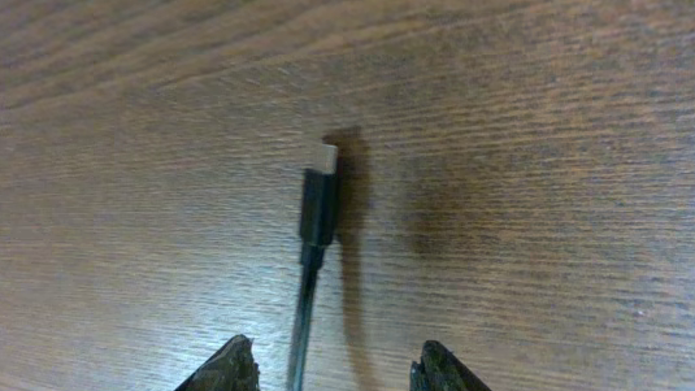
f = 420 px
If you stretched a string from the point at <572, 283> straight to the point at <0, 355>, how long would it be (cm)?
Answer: ~30.8 centimetres
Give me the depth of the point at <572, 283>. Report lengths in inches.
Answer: ~3.6 inches
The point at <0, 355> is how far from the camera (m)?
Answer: ~0.244 metres
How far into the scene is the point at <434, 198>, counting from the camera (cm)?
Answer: ~10.0 centimetres
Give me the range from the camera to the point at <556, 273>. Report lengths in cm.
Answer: ~9.2 centimetres
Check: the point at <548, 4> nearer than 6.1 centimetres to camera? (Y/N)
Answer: N
